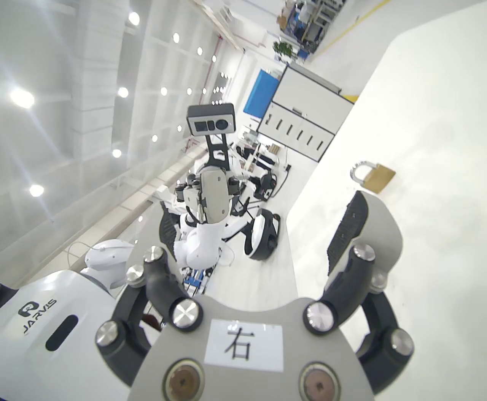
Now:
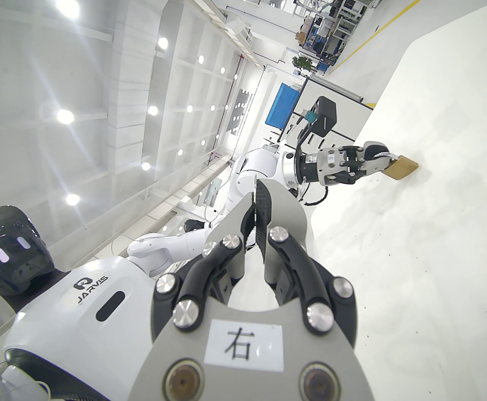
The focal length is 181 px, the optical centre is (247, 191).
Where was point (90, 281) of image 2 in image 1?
[37, 306]
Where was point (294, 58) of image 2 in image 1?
[275, 43]
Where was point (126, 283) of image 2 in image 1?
[79, 305]
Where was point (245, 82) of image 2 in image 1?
[224, 66]
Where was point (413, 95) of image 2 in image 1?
[394, 98]
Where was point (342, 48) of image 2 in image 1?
[322, 36]
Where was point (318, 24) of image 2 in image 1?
[299, 9]
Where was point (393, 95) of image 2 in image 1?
[373, 95]
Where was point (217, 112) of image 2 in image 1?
[194, 96]
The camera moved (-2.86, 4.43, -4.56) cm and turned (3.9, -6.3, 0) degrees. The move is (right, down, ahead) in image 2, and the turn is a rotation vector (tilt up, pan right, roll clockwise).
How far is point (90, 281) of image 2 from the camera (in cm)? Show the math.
Match in image 1: (37, 306)
Lens distortion: too large to triangulate
Estimated depth ≈ 35.9 cm
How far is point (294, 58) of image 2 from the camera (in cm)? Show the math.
Match in image 1: (275, 43)
Lens distortion: too large to triangulate
Estimated depth ≈ 550.1 cm
